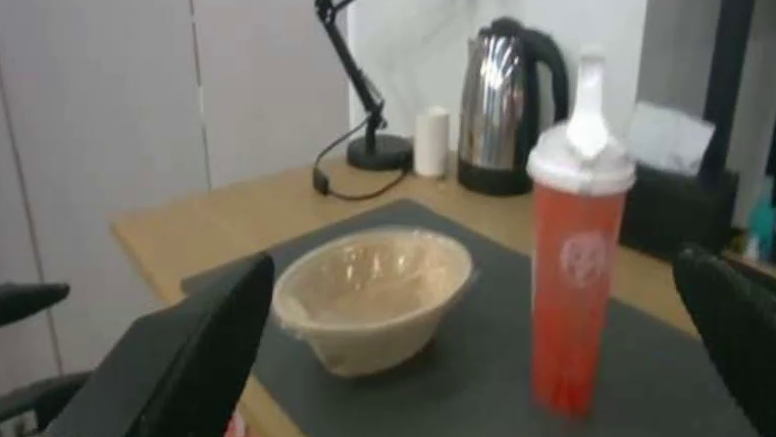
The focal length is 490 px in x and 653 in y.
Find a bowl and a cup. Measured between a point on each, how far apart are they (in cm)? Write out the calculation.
Bowl: pixel (368, 296), depth ≈ 55.7 cm
Cup: pixel (579, 197), depth ≈ 39.0 cm
Gap in the image plane ≈ 20.5 cm
Depth gap = 55.7 - 39.0 = 16.7 cm
Total distance = √(gap in the image plane² + depth gap²) = √(20.5² + 16.7²) = 26.4 cm
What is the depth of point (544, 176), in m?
0.403
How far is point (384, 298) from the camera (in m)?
0.563
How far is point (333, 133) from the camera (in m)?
1.498
